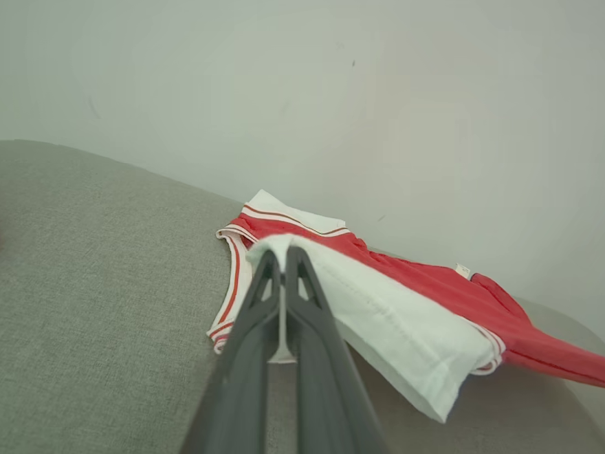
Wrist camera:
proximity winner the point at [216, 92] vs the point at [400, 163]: the point at [216, 92]
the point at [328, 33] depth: 20.4 in
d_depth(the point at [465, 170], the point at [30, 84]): 5.7 in
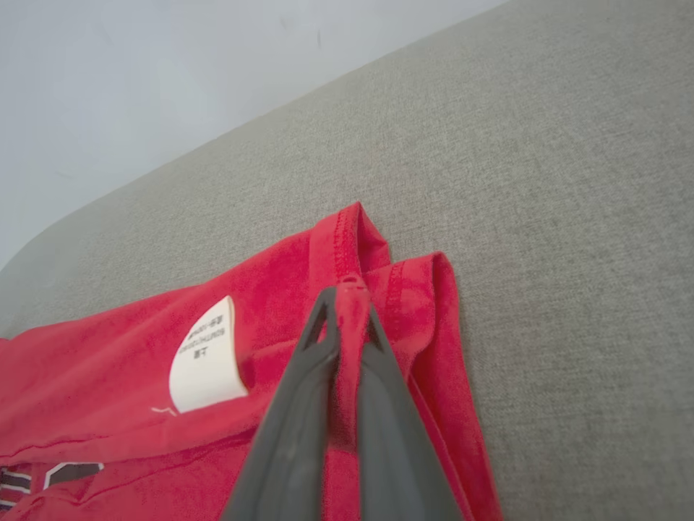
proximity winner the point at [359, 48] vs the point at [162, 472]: the point at [162, 472]
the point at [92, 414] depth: 6.5 in
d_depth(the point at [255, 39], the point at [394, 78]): 7.8 in
